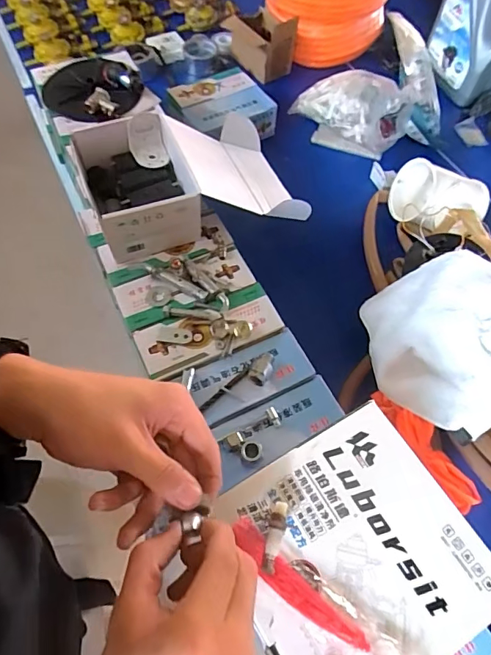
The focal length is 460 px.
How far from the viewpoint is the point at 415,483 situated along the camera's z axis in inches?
15.15

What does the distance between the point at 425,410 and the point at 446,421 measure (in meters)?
0.029

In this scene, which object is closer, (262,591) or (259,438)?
(262,591)

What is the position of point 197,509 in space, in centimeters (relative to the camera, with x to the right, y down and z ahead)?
(-3.0, 11.6, 30.0)

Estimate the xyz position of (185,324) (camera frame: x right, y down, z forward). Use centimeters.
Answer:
(-7.5, -0.5, 58.0)

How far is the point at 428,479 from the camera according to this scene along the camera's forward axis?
0.390 m

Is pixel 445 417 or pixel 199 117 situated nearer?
pixel 445 417

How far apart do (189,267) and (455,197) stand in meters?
0.514

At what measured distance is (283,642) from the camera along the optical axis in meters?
0.330

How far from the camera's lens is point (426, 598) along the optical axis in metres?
0.343

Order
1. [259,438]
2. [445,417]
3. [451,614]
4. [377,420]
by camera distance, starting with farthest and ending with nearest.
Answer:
[445,417]
[259,438]
[377,420]
[451,614]

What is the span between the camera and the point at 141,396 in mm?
309

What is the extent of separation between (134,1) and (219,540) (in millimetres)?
1474

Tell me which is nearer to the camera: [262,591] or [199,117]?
[262,591]

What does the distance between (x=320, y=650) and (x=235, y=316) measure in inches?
14.04

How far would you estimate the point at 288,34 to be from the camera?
1082 millimetres

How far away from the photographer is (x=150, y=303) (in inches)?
23.73

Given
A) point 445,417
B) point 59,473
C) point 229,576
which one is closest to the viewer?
point 229,576

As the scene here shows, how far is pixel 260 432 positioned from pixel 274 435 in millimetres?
15

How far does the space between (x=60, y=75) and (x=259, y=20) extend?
58.9 centimetres

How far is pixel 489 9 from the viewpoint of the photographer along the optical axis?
0.999 m

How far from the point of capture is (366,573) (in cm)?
35.1

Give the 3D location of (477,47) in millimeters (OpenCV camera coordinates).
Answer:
(539, -651, 1036)
